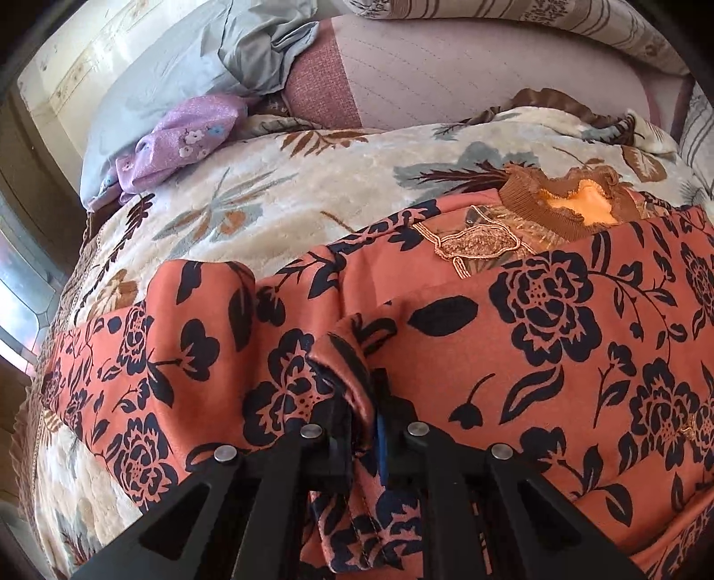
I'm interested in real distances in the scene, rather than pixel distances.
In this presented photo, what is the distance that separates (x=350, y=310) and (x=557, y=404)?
4.38 inches

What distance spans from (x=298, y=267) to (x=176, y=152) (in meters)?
0.273

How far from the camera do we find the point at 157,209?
0.287 m

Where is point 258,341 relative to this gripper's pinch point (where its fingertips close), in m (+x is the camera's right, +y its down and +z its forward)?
(-0.051, -0.016, 0.007)

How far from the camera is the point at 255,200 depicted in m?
0.242

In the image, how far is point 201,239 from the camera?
0.741ft

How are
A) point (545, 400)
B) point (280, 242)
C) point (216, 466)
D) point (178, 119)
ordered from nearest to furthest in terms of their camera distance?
1. point (216, 466)
2. point (545, 400)
3. point (280, 242)
4. point (178, 119)

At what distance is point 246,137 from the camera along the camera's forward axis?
0.306 meters

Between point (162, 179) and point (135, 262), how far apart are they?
0.431ft

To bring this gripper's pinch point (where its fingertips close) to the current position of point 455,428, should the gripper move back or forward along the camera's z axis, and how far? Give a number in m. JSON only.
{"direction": "back", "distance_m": 0.030}

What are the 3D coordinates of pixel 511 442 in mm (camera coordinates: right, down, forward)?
(64, 56, 90)

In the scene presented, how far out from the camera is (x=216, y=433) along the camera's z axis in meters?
0.100

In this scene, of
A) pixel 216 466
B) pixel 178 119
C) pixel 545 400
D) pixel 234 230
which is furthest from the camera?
pixel 178 119

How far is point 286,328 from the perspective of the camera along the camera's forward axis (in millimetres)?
144

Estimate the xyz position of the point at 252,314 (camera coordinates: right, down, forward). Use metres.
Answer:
(-0.054, 0.004, 0.136)

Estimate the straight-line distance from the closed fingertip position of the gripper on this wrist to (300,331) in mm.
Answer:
37

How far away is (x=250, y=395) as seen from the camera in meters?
0.123

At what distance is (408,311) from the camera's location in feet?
0.420

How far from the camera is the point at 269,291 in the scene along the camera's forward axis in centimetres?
15.9

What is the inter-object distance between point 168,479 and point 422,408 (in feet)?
0.475

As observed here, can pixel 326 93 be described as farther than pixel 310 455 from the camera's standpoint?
Yes

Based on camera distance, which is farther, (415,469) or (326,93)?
(326,93)

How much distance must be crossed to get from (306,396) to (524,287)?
0.120m

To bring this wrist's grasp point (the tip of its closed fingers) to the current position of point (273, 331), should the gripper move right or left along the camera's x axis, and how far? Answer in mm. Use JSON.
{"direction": "left", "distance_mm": 45}

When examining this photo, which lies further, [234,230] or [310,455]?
[234,230]

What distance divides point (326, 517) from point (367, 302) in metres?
0.103

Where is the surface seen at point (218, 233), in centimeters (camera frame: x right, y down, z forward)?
(-12.7, -6.8, 22.5)
